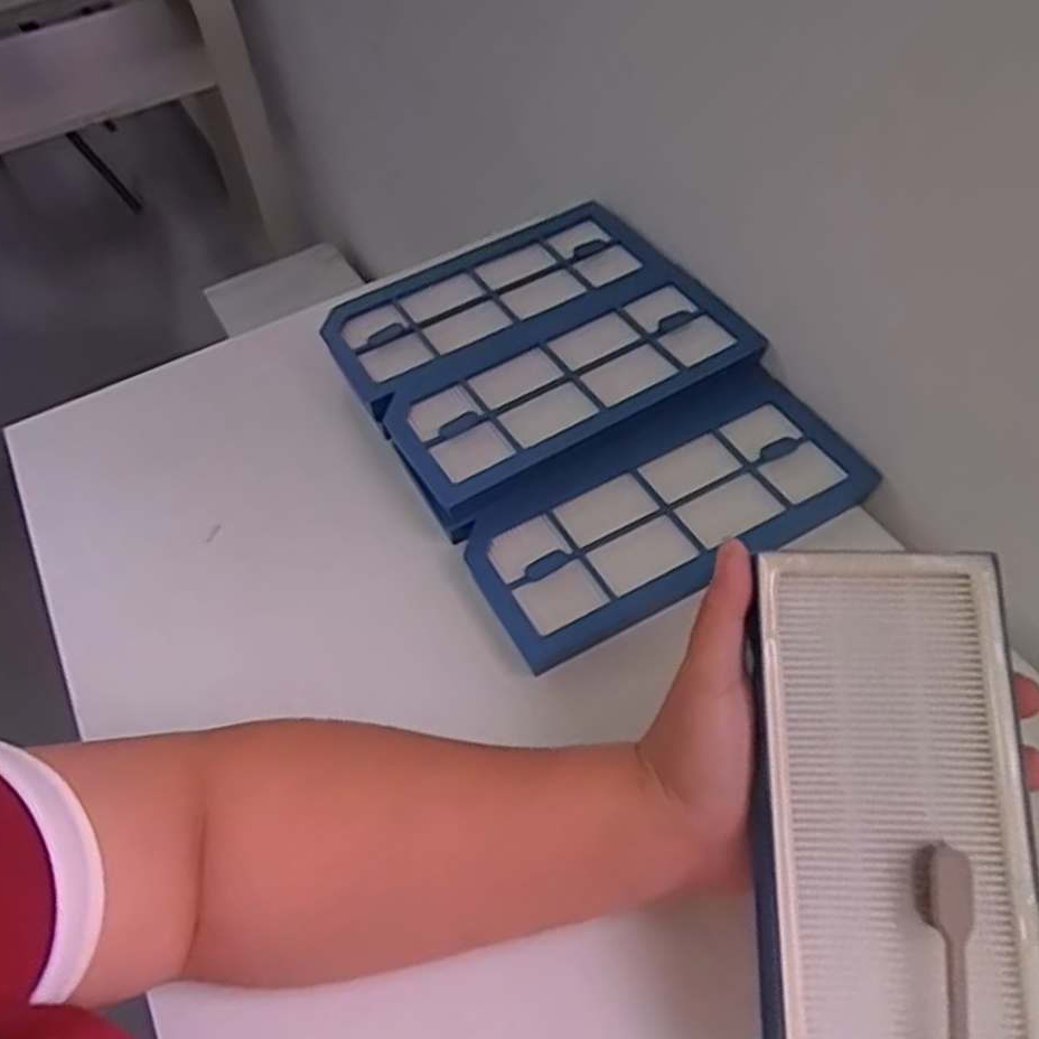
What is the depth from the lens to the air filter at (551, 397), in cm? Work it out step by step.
Opposite edges: (410, 467), (712, 293)
True size across the view ≈ 19.5 cm
Size in the image = √((712 - 410)² + (467 - 293)²) = 349 px
Focal length ≈ 840 px
Distance = focal length × true size / size in the image = 840 × 19.5 / 349 = 46.9 cm
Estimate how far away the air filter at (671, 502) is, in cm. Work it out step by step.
Opposite edges: (487, 605), (826, 423)
True size across the view ≈ 19.7 cm
Size in the image = √((826 - 487)² + (605 - 423)²) = 385 px
Distance = focal length × true size / size in the image = 840 × 19.7 / 385 = 43.0 cm
